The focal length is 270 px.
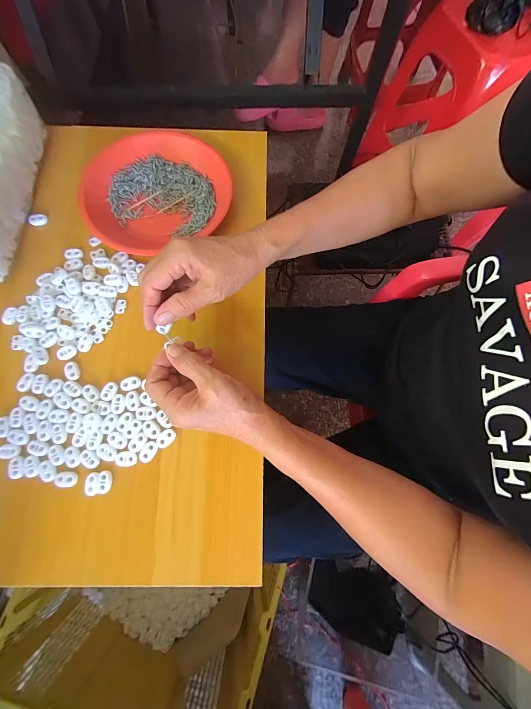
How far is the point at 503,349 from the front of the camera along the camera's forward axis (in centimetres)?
19.4

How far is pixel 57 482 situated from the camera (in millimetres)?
288

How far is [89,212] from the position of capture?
1.148ft

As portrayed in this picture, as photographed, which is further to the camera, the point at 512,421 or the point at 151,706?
the point at 151,706

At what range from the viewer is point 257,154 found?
1.430ft

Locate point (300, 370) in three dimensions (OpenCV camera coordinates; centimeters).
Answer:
(5.4, 2.4, 42.6)

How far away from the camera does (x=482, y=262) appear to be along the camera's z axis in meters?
0.209

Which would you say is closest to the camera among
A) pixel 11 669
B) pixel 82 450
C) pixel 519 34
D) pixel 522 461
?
pixel 522 461

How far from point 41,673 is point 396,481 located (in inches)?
30.09

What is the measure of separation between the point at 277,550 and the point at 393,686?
698 mm

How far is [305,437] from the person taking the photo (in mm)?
279

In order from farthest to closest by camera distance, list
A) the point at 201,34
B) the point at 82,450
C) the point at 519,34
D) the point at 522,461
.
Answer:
the point at 201,34
the point at 519,34
the point at 82,450
the point at 522,461

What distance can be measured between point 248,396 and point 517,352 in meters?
0.207

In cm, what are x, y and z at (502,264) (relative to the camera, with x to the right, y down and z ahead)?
(16.9, -6.4, 19.4)

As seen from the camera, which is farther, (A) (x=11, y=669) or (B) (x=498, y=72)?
(B) (x=498, y=72)

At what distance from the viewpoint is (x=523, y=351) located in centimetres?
18.3

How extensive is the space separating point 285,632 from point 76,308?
0.901 meters

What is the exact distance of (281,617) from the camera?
70.7 cm

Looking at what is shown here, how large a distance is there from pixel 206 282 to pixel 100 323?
0.558ft

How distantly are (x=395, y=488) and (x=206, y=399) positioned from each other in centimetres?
20.3

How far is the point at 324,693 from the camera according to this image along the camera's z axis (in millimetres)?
665

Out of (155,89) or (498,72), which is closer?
(155,89)

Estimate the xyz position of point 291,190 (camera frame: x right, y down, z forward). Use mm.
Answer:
(60, -373, 620)
